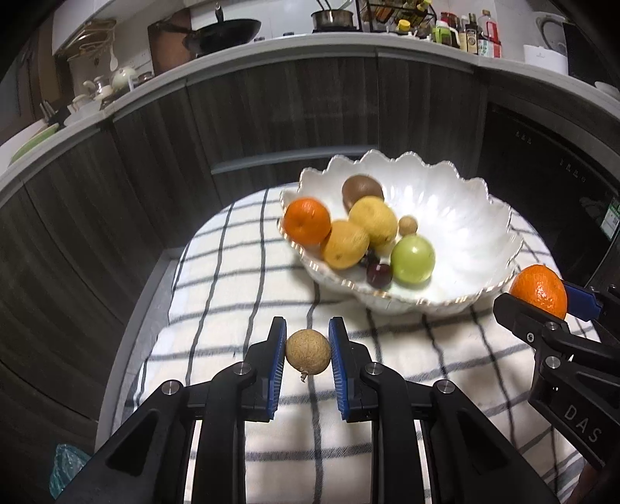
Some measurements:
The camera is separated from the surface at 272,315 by 9.3 inches.
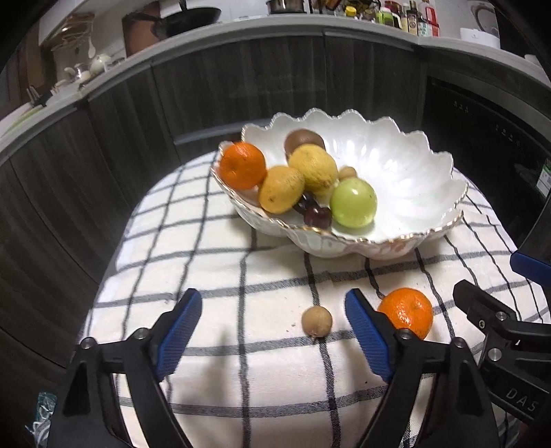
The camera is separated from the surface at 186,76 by 21.0 inches.
